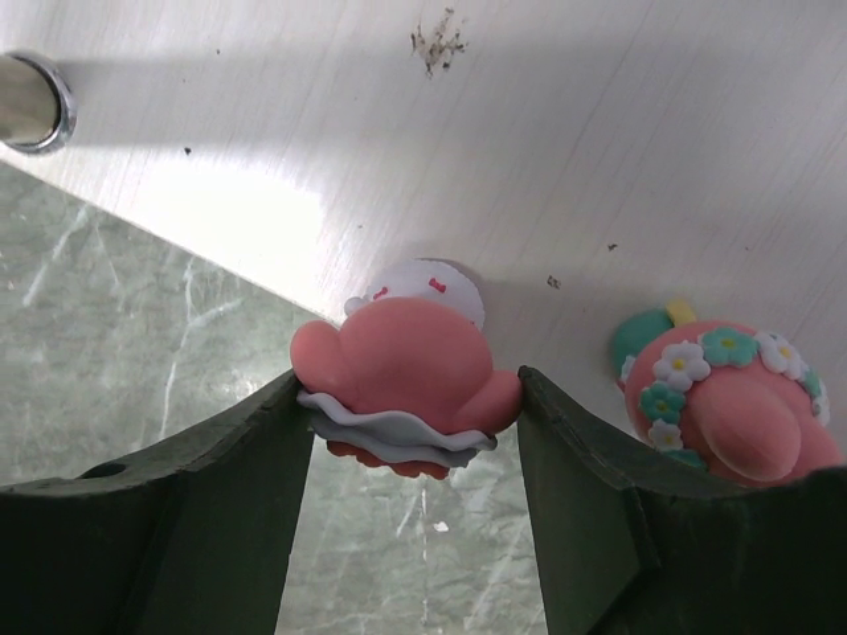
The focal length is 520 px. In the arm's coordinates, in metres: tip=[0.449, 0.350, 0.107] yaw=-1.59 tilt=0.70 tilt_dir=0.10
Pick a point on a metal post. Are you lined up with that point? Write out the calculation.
Metal post: pixel (36, 99)
Spot straight below the gripper: (414, 379)
Offset right in the picture ~ -0.115 m
Offset up in the picture ~ 0.081 m
Picture right, in the arm's axes = (cos(yaw), sin(yaw)) = (cos(-1.59), sin(-1.59)) = (-0.019, -1.000)
Picture up, in the arm's axes = (-sin(yaw), cos(yaw)) = (1.000, -0.019)
Move = offset right * picture right + offset up * picture up = -0.115 * (-0.019, -1.000) + 0.081 * (1.000, -0.019) = (0.083, 0.113) m
New position = tip + move = (0.449, 0.350) + (0.083, 0.113) = (0.532, 0.463) m
Length of the move = sqrt(0.083**2 + 0.113**2) = 0.140 m
Lined up (within 0.02 m)? 0.140 >= 0.02, so no
